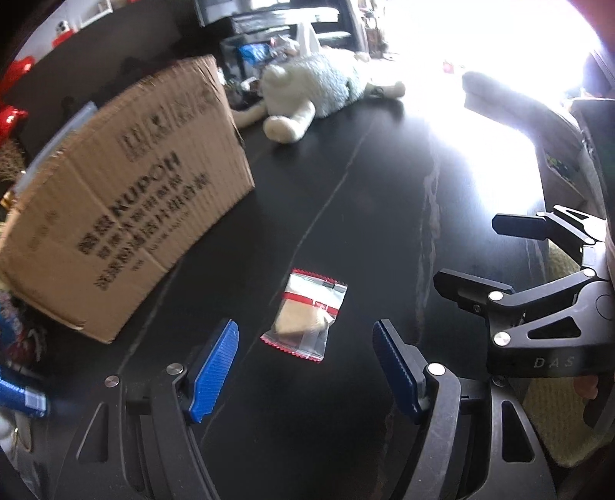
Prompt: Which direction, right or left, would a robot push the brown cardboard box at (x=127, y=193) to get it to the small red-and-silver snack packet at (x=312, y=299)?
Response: right

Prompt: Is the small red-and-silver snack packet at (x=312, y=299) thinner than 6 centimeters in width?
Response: yes

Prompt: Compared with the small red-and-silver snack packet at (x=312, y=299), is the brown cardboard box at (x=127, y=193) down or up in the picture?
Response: up

